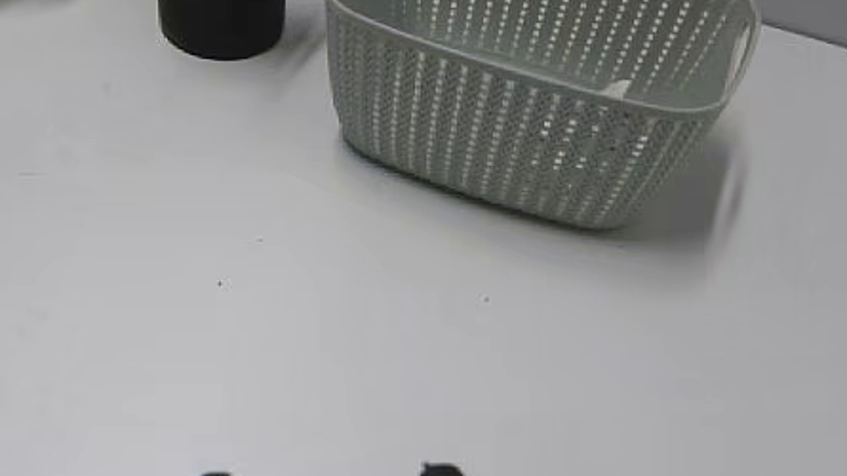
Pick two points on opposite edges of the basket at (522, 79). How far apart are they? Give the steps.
Actual span ≈ 18.5 cm
Edges: (329, 6), (717, 114)
Span in pixels = sqrt((717 - 329)^2 + (114 - 6)^2) = 403 px
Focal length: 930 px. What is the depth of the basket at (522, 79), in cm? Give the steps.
Depth = focal length * actual span / span in pixels = 930 * 18.5 / 403 = 42.7 cm
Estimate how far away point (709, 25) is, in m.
0.499
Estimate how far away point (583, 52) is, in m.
0.547
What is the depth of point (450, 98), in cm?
44.1
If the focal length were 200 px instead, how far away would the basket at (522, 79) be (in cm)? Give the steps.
Depth = focal length * actual span / span in pixels = 200 * 18.5 / 403 = 9.2 cm
